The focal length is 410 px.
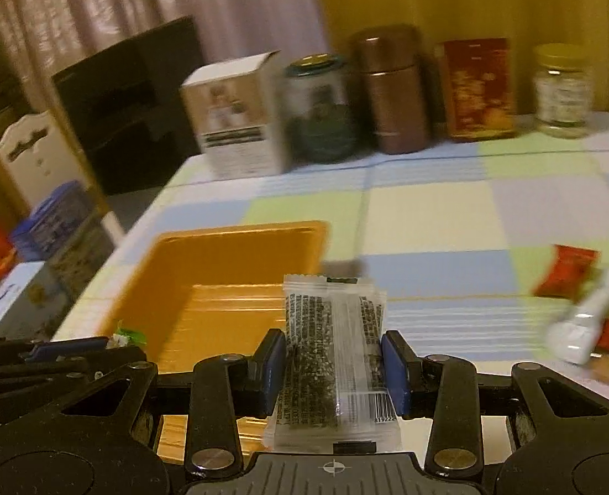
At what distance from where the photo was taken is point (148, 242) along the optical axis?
621mm

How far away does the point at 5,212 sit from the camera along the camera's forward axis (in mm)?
1636

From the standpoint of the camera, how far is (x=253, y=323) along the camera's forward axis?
43.3 cm

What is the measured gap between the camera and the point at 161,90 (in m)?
0.855

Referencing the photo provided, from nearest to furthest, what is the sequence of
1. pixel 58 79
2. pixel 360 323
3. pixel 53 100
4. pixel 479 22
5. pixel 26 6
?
pixel 360 323
pixel 479 22
pixel 58 79
pixel 26 6
pixel 53 100

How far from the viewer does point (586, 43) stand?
1.752 feet

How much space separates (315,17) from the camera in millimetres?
1363

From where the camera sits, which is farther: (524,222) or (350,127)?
(350,127)

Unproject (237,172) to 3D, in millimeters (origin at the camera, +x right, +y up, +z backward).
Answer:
(-116, 129, -703)

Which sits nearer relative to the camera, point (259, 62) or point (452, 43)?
point (452, 43)

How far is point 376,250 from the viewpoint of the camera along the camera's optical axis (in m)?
0.476

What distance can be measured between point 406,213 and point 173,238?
0.961 feet

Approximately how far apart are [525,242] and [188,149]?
786 mm

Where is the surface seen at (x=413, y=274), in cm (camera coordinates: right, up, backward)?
(11.5, -2.9, -43.0)

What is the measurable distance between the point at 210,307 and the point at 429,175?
35.4cm

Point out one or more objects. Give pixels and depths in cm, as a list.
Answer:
- tray (246,234): 45.3 cm
- silver wrapper (586,320): 28.8 cm

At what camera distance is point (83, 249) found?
3.182 ft

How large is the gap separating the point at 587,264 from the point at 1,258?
4.429 feet
